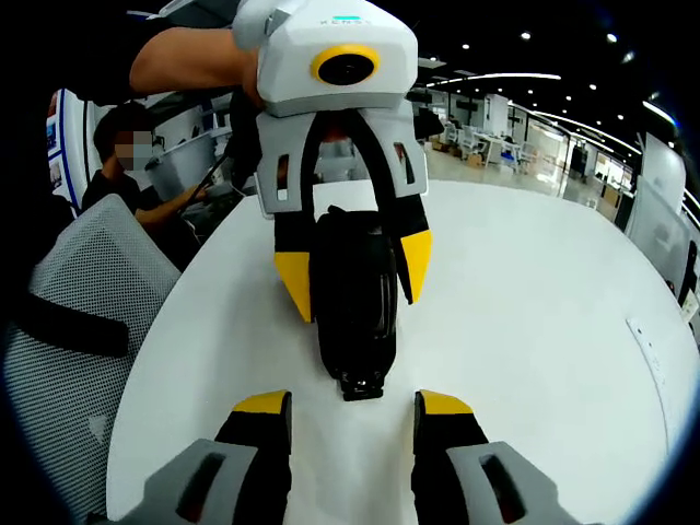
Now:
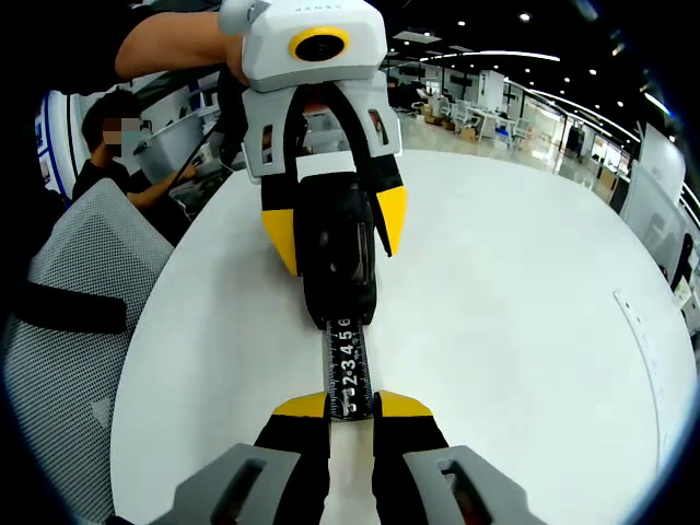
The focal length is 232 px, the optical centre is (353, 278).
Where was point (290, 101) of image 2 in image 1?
[308, 128]
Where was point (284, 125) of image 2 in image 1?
[302, 155]
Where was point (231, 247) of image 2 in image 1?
[240, 277]
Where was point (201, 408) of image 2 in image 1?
hidden
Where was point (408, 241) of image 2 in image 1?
[424, 276]
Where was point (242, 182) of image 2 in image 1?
[252, 207]
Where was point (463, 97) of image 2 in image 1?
[469, 123]
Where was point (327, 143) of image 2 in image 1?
[338, 171]
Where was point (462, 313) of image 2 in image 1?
[480, 352]
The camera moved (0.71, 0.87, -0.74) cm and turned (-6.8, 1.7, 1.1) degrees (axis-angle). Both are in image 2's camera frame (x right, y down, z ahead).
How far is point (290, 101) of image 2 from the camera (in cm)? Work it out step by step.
In image 1: (308, 128)
Lens distortion: too large to triangulate
Depth ≈ 11.0 cm
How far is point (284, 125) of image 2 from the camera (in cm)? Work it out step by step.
In image 1: (302, 155)
Lens distortion: too large to triangulate
Depth ≈ 11.8 cm
